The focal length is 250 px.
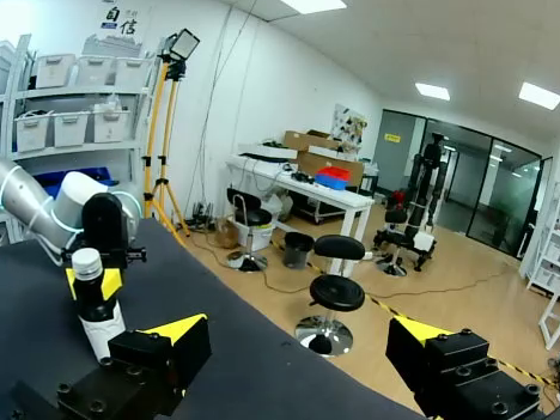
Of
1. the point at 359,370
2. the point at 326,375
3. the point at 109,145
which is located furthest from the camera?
the point at 109,145

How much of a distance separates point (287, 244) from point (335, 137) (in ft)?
7.99

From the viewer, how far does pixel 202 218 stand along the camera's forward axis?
2.73 metres

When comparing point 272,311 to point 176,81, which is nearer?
point 272,311

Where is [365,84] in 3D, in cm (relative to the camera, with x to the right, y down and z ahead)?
(146.6, -229.9, 395.0)

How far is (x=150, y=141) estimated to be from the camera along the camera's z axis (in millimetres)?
1648

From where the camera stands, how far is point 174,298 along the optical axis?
0.48 m

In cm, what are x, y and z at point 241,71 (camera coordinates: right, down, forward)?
(-44.5, -151.2, 242.7)

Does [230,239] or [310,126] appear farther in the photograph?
[310,126]

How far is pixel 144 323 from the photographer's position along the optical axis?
39.4 cm

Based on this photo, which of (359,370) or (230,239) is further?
(230,239)

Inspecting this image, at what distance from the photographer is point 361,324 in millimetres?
1501

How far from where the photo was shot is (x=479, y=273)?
2394mm

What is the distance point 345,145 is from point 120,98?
323.6cm

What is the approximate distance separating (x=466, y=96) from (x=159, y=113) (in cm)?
394.3

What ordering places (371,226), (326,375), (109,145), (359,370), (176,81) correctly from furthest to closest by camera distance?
(371,226) > (176,81) > (109,145) > (359,370) > (326,375)

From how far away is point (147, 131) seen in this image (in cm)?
167.2

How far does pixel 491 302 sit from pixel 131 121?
379.2 cm

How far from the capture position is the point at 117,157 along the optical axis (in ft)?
6.00

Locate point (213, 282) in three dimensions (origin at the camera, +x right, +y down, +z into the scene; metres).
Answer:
(-0.159, 0.169, 0.564)

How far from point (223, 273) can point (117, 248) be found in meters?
1.65

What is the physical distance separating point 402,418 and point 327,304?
974 millimetres

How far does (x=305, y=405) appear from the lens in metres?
0.28
